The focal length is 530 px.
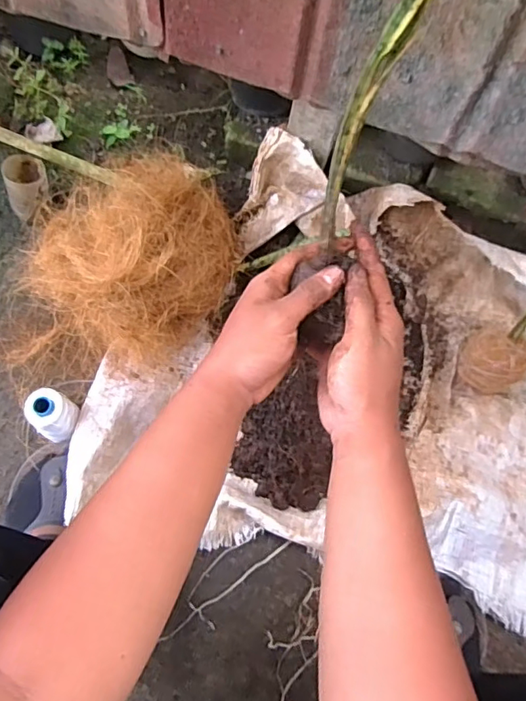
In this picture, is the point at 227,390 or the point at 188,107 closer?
the point at 227,390

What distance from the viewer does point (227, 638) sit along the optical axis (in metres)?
0.68

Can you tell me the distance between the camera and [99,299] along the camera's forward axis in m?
0.64

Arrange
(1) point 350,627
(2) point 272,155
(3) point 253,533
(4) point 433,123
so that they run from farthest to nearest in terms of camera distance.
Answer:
(2) point 272,155 → (3) point 253,533 → (4) point 433,123 → (1) point 350,627

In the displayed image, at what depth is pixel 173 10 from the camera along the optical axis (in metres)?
0.60

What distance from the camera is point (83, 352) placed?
73.6 cm

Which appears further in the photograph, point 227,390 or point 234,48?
point 234,48

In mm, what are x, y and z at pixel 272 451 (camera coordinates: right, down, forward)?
(8, 134, 720)

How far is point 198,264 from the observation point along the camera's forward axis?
0.70m

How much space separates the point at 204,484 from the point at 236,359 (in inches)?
3.76

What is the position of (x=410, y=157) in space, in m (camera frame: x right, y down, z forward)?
(0.229, -0.311, 0.860)

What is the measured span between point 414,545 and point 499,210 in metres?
0.65

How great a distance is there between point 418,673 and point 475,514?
0.43m

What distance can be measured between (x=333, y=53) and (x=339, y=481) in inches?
18.25

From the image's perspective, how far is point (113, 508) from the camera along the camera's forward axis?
35.7cm

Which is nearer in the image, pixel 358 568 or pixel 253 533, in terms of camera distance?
pixel 358 568

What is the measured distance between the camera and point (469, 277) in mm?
855

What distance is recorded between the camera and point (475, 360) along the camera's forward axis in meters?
0.76

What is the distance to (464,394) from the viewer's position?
2.644ft

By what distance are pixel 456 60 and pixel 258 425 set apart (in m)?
0.49

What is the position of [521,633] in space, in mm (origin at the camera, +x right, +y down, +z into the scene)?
(314, 349, 711)

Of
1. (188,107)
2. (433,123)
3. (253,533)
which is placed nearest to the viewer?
(433,123)

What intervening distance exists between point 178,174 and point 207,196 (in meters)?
0.05
